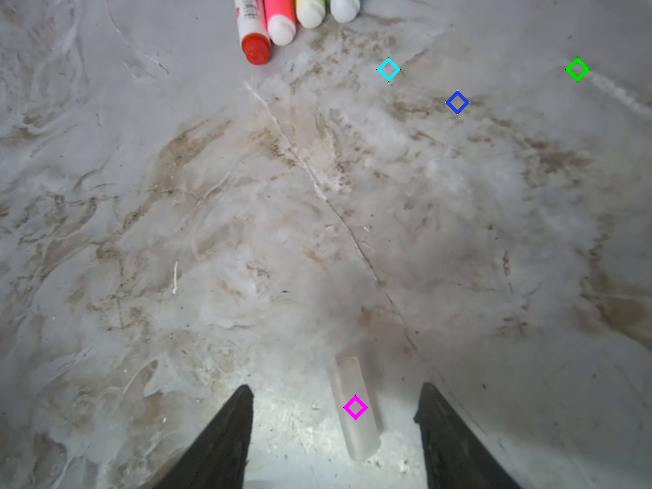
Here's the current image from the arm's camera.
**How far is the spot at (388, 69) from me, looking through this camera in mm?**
138 millimetres

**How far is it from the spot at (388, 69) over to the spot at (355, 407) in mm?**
156 millimetres

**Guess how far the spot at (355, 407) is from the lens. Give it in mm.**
130 millimetres

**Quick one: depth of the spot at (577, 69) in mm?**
111 millimetres

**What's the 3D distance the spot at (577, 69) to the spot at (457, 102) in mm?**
47 millimetres

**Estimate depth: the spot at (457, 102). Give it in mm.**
126 millimetres

